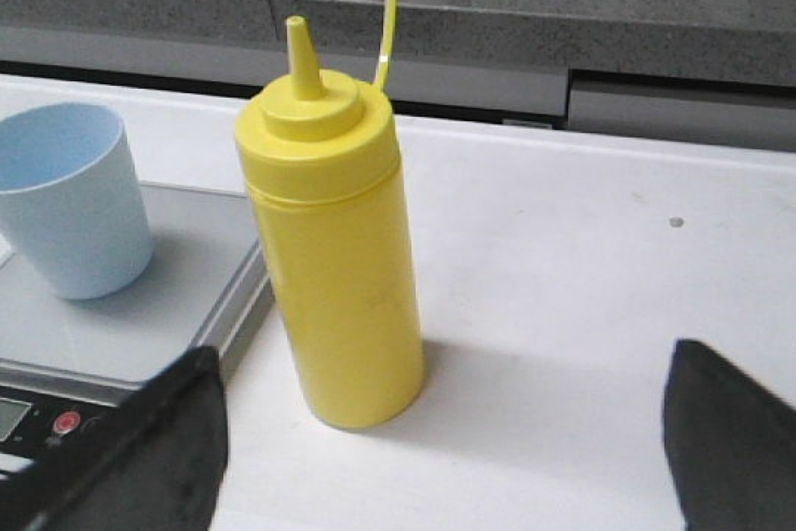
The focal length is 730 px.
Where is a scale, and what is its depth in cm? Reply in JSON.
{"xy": [58, 363], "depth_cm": 35.6}
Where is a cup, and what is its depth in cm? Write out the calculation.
Position in the image: (98, 249)
Edges: (35, 108), (84, 297)
Size in pixels = √((84 − 35)² + (297 − 108)²) = 195 px
Physical size ≈ 10.0 cm
Distance from the camera = focal length × physical size ÷ size in pixels = 730 × 10.0 ÷ 195 = 37.4 cm
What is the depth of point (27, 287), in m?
0.396
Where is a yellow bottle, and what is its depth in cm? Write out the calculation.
Position in the image: (318, 148)
Edges: (244, 172), (399, 167)
Size in pixels = √((399 − 244)² + (172 − 167)²) = 155 px
Physical size ≈ 5.9 cm
Distance from the camera = focal length × physical size ÷ size in pixels = 730 × 5.9 ÷ 155 = 27.8 cm
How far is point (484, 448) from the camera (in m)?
0.347
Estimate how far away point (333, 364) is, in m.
0.327
